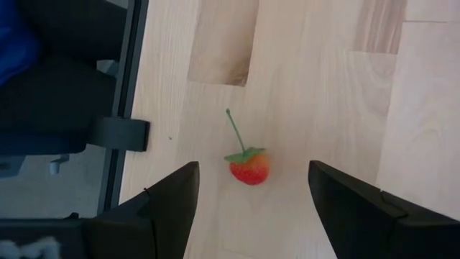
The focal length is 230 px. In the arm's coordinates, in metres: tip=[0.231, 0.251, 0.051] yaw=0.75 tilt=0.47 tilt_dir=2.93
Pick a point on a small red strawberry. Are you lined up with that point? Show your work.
Small red strawberry: at (249, 162)
Where the gripper would land: (265, 160)
Offset right in the picture: about -0.010 m
Offset up in the picture: about -0.002 m
Picture right, in the arm's axes = (cos(yaw), sin(yaw)) = (cos(0.75), sin(0.75)) = (0.732, 0.682)
Picture up, in the arm's axes = (-sin(yaw), cos(yaw)) = (-0.682, 0.732)
Move = offset right * picture right + offset up * picture up = -0.010 * (0.732, 0.682) + (-0.002) * (-0.682, 0.732) = (-0.006, -0.008) m
Goal = tip + move = (0.231, 0.251) + (-0.006, -0.008) = (0.225, 0.243) m
Length of the move = sqrt((-0.006)^2 + (-0.008)^2) = 0.010 m
Lined up (within 0.02 m)? 0.010 < 0.02, so yes
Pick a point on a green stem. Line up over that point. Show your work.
Green stem: at (227, 111)
Where the gripper would land: (265, 160)
Offset right in the picture: about -0.030 m
Offset up in the picture: about 0.034 m
Picture right, in the arm's axes = (cos(yaw), sin(yaw)) = (cos(0.75), sin(0.75)) = (0.732, 0.682)
Picture up, in the arm's axes = (-sin(yaw), cos(yaw)) = (-0.682, 0.732)
Move = offset right * picture right + offset up * picture up = -0.030 * (0.732, 0.682) + 0.034 * (-0.682, 0.732) = (-0.045, 0.004) m
Goal = tip + move = (0.231, 0.251) + (-0.045, 0.004) = (0.186, 0.255) m
Length of the move = sqrt((-0.045)^2 + 0.004^2) = 0.045 m
Already lined up (within 0.02 m)? 0.045 >= 0.02, so no
